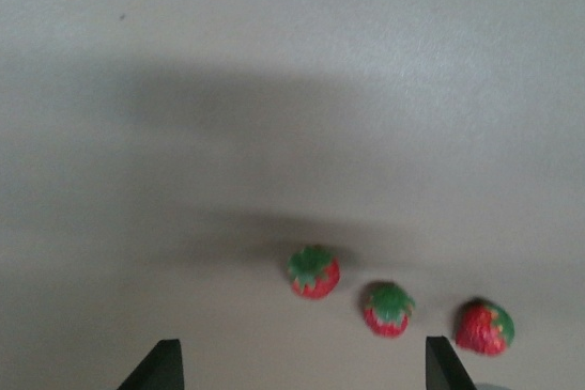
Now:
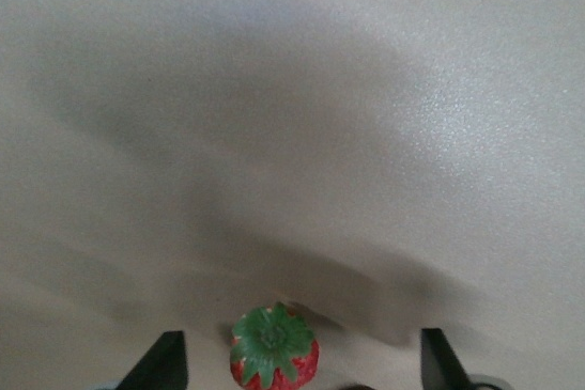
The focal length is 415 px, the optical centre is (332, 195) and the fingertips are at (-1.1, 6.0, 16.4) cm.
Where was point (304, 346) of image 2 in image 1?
[327, 260]
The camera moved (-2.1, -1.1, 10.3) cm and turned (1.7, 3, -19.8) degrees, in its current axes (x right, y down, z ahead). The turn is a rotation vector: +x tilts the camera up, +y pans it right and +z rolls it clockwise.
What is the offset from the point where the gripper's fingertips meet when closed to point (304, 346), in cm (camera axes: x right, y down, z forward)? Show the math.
Same point in image 1: (327, 260)
Lens distortion: small
Corrected for the turn = (327, 260) rotated by (-1.7, -3, 19.8) degrees = (282, 263)
Parallax in y = 263 - 346 = -83 px
Pixels from centre = 263 - 195 = 68 px
Depth = (focal length * move down - pixels from centre * move ahead) / parallax = (415 * (-1.1) - 68 * 10.3) / (-83) = (-456.5 - 700.4) / (-83) = -1156.9 / (-83) = 13.9 cm
Right of the camera = (x - centre x) * depth / focal length = (304 - 332) * 13.9 / 415 = -0.9 cm
Down from the camera = (y - centre y) * depth / focal length = (346 - 195) * 13.9 / 415 = 5.1 cm
From the fingertips = (right, down, depth) - fingertips = (-0.9, 5.1, 13.9) - (-1.1, 6.0, 16.4) = (0.2, -0.9, -2.5) cm
Between the fingers? maybe
